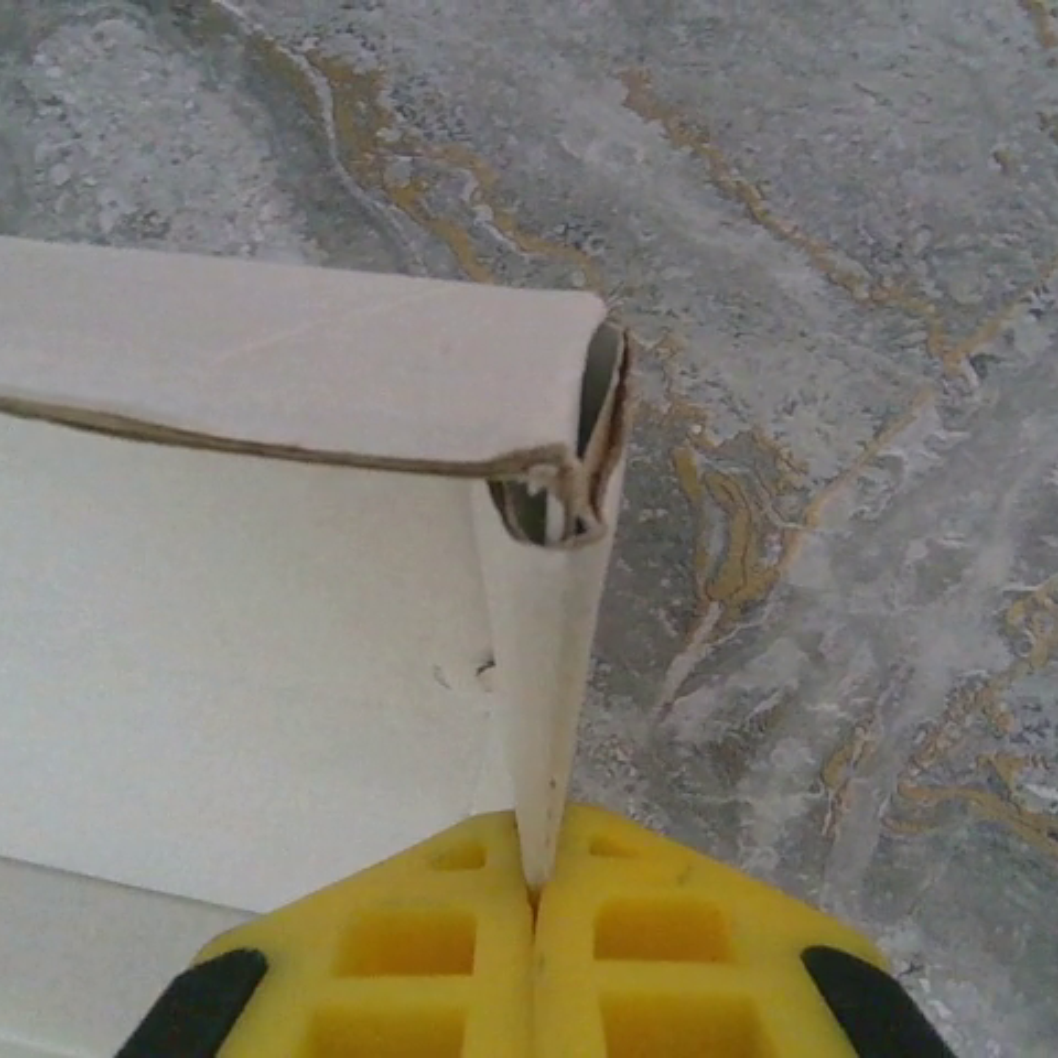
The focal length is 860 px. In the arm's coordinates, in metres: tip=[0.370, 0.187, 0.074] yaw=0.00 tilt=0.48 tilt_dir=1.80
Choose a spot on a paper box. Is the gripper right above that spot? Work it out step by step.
Paper box: at (214, 556)
Going straight down, the gripper lands at: (569, 741)
Offset right in the image ≈ -0.051 m
Offset up in the image ≈ 0.034 m
Image right, in the arm's axes = (cos(yaw), sin(yaw)) = (cos(0.00), sin(0.00)) = (1.000, 0.000)
Image up, in the arm's axes = (-sin(yaw), cos(yaw)) = (0.000, 1.000)
Move = offset right × image right + offset up × image up = -0.051 × (1.000, 0.000) + 0.034 × (0.000, 1.000) = (-0.051, 0.034) m
Goal = tip + move = (0.370, 0.187) + (-0.051, 0.034) = (0.319, 0.221) m
Length of the move = √((-0.051)² + 0.034²) = 0.061 m
Lined up (within 0.02 m)? 0.061 ≥ 0.02, so no
